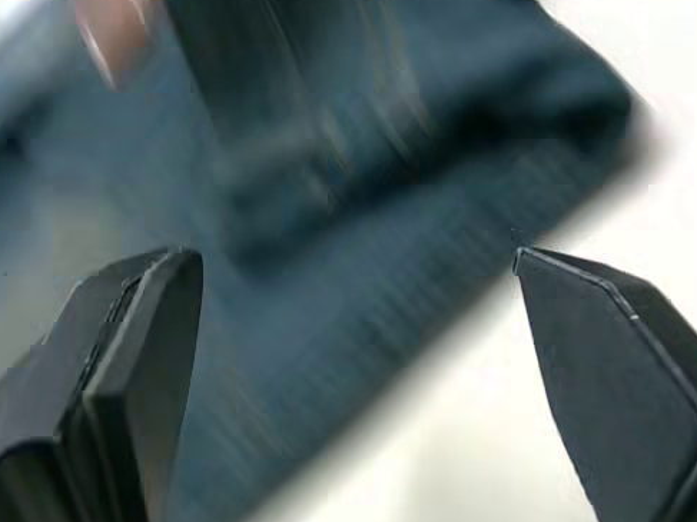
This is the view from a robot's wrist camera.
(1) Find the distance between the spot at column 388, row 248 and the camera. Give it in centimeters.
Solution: 15.2 cm
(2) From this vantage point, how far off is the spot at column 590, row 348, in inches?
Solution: 3.1 in
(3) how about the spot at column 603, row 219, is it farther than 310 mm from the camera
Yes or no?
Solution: no
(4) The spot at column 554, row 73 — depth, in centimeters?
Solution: 14.5 cm
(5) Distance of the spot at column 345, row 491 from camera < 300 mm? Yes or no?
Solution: yes
